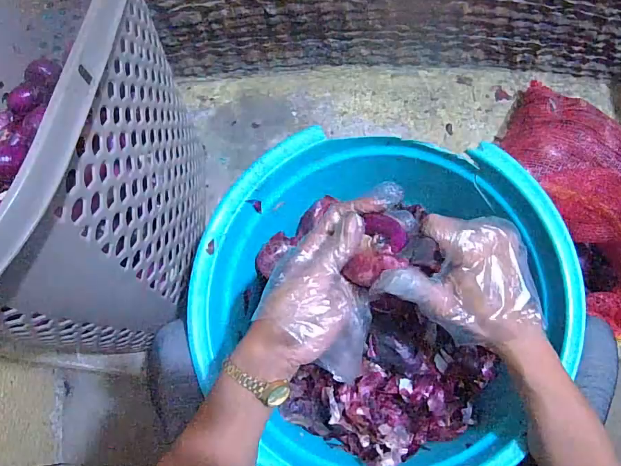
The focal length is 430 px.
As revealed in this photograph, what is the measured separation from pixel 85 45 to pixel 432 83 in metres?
0.583

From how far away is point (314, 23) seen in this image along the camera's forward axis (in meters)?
0.606

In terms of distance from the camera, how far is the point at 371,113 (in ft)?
2.208

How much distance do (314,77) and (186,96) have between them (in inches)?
9.12

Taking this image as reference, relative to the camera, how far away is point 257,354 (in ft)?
1.027

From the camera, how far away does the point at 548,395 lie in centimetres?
31.1

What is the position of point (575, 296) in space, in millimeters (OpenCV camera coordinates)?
(269, 64, 373)

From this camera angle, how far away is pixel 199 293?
40.5 centimetres

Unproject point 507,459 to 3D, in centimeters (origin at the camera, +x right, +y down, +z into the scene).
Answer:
(19.1, 21.9, 34.3)

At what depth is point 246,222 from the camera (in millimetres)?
448

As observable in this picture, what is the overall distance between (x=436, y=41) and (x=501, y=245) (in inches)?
17.42

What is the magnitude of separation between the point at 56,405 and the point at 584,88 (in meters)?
1.347

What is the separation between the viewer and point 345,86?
27.28 inches

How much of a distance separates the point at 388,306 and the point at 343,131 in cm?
33.5

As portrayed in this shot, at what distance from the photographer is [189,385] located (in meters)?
0.379

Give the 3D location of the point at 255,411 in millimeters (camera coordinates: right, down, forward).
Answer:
(-46, 146, 330)

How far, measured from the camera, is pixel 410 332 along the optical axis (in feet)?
1.380

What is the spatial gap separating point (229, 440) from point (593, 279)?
447 millimetres
